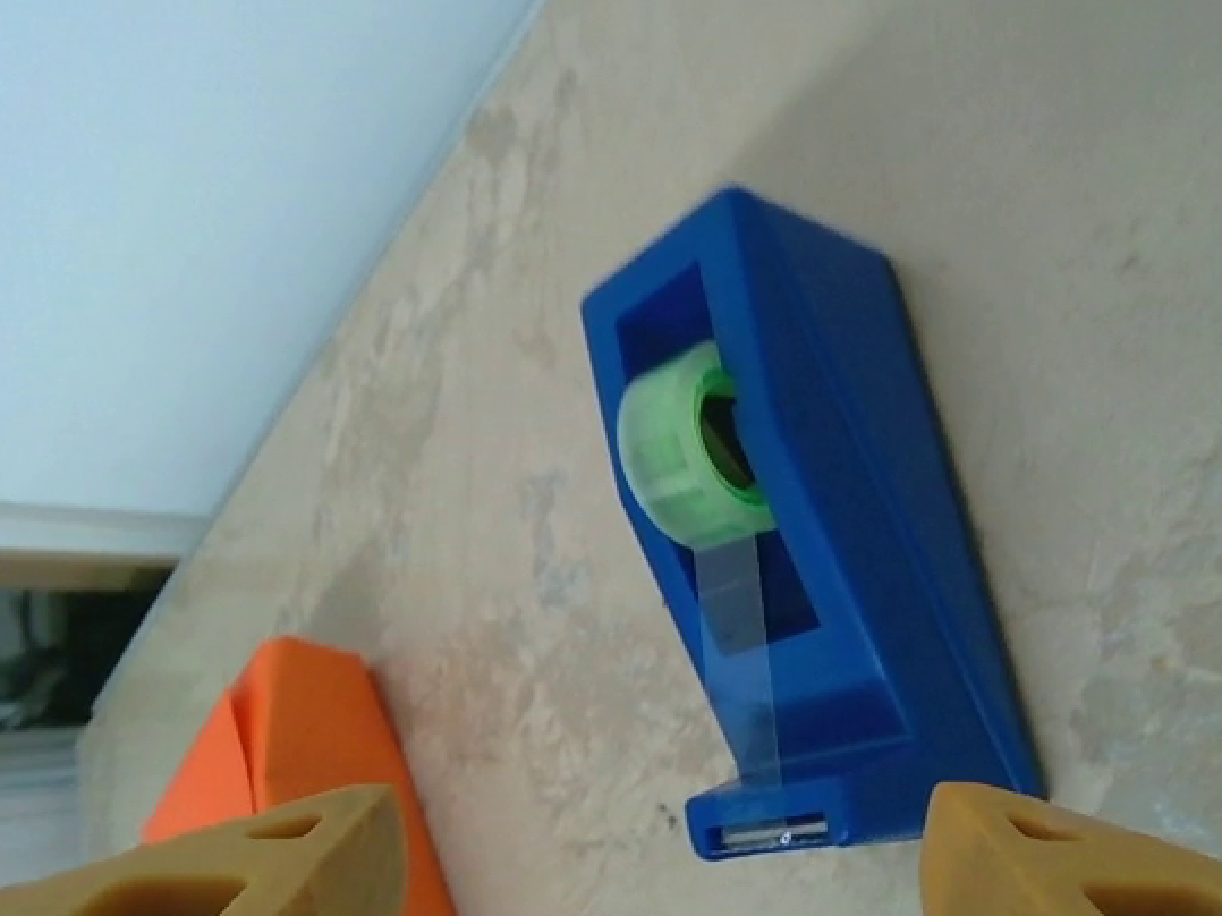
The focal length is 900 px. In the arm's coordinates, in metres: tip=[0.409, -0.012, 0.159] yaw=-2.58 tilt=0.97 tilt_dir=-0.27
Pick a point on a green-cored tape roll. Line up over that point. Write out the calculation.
Green-cored tape roll: pixel (688, 468)
Spot straight below the gripper: (1133, 744)
Gap right in the image ≈ -0.058 m
Gap up in the image ≈ 0.058 m
Image right, in the arm's axes = (cos(yaw), sin(yaw)) = (cos(-2.58), sin(-2.58)) = (-0.846, -0.533)
Image up, in the arm's axes = (-sin(yaw), cos(yaw)) = (0.533, -0.846)
Move = gap right · image right + gap up · image up = -0.058 · (-0.846, -0.533) + 0.058 · (0.533, -0.846) = (0.080, -0.018) m
New position = tip + move = (0.409, -0.012) + (0.080, -0.018) = (0.489, -0.030) m
Length of the move = √(0.080² + (-0.018)²) = 0.082 m
Lined up before the move (within 0.02 m)? 0.082 ≥ 0.02, so no
